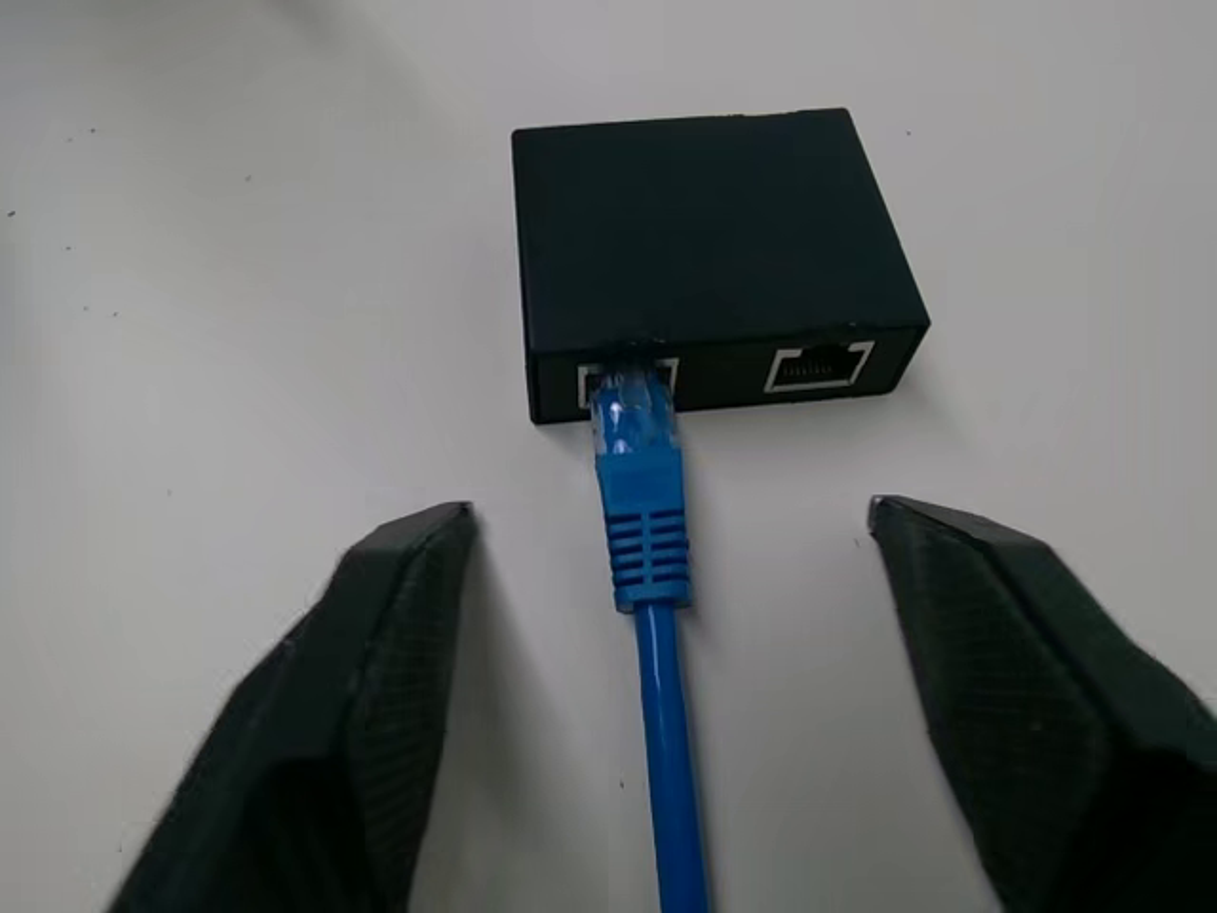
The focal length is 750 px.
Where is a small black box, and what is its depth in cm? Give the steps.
Position in the image: (725, 252)
Edges: (521, 277), (902, 250)
Size in pixels = √((902 − 521)² + (277 − 250)²) = 382 px
Real size ≈ 5.6 cm
Depth = focal length × real size ÷ size in pixels = 750 × 5.6 ÷ 382 = 11.0 cm
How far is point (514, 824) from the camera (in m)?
0.089
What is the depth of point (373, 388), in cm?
11.7
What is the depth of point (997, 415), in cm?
11.7
